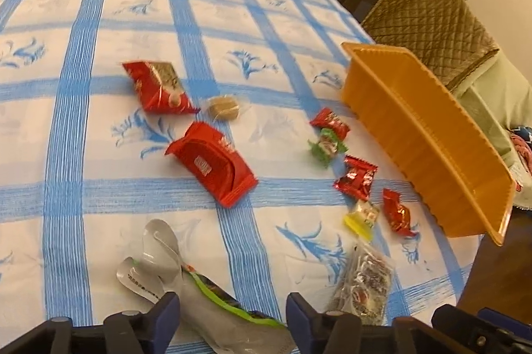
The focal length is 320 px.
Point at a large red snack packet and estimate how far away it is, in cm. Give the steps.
Pixel: (203, 150)
Endpoints: (184, 135), (246, 191)
Size in the image = sqrt((246 - 184)**2 + (191 - 135)**2) = 84 px
Physical size ~ 5.9 cm
Distance from the camera = focal length * physical size / size in the image = 320 * 5.9 / 84 = 22.5 cm
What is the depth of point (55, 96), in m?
0.221
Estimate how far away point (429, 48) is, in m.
0.739
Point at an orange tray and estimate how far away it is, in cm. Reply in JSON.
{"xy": [443, 168], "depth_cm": 26.9}
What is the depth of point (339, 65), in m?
0.399
